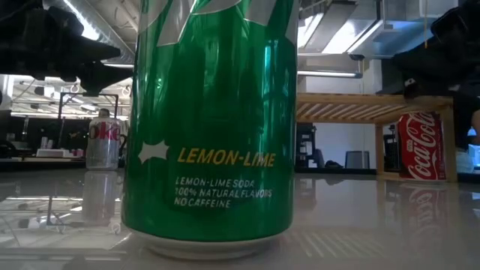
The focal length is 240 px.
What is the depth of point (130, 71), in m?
0.45
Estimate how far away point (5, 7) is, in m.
0.37
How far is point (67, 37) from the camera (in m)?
0.35
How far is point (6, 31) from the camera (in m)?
0.38
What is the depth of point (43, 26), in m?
0.31
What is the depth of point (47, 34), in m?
0.33
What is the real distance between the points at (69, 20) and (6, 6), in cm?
8.2
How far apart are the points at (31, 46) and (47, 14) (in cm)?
4.8
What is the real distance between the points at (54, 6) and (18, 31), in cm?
7.1
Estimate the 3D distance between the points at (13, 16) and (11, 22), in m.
0.009
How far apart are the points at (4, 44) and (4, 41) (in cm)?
0.6
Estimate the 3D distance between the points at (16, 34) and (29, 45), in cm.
13.5
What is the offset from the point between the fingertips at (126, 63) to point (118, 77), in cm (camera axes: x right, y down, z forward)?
-2.7, 1.7, 3.0
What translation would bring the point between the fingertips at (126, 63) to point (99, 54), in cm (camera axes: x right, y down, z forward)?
-1.7, 0.1, -4.9
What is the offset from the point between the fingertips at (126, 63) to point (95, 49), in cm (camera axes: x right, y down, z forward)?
-2.2, -0.6, -5.0
